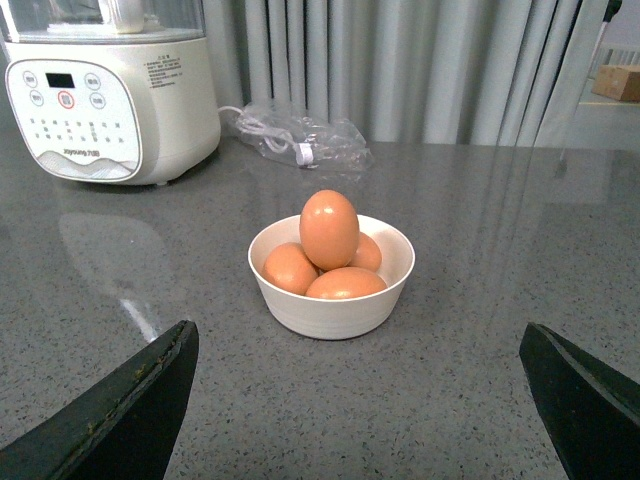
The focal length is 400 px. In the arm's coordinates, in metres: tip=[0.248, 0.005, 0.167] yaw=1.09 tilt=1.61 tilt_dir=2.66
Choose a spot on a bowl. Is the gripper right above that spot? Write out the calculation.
Bowl: at (321, 319)
Going straight down, the gripper lands: below the image
Error right in the image: about -0.010 m
Error up in the image: about 0.123 m
Image right, in the arm's axes = (cos(yaw), sin(yaw)) = (cos(1.09), sin(1.09)) = (0.462, 0.887)
Image up, in the arm's axes = (-sin(yaw), cos(yaw)) = (-0.887, 0.462)
Move = error right * image right + error up * image up = -0.010 * (0.462, 0.887) + 0.123 * (-0.887, 0.462) = (-0.114, 0.048) m
Goal = tip + move = (0.248, 0.005) + (-0.114, 0.048) = (0.134, 0.053) m
Distance to move = sqrt((-0.114)^2 + 0.048^2) = 0.124 m
Lined up (within 0.02 m)? 0.124 >= 0.02, so no
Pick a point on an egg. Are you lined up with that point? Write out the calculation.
Egg: at (330, 227)
Going straight down, the gripper lands: below the image
Error right in the image: about -0.003 m
Error up in the image: about 0.164 m
Image right, in the arm's axes = (cos(yaw), sin(yaw)) = (cos(1.09), sin(1.09)) = (0.462, 0.887)
Image up, in the arm's axes = (-sin(yaw), cos(yaw)) = (-0.887, 0.462)
Move = error right * image right + error up * image up = -0.003 * (0.462, 0.887) + 0.164 * (-0.887, 0.462) = (-0.147, 0.073) m
Goal = tip + move = (0.248, 0.005) + (-0.147, 0.073) = (0.101, 0.078) m
Distance to move = sqrt((-0.147)^2 + 0.073^2) = 0.164 m
Lined up (within 0.02 m)? 0.164 >= 0.02, so no
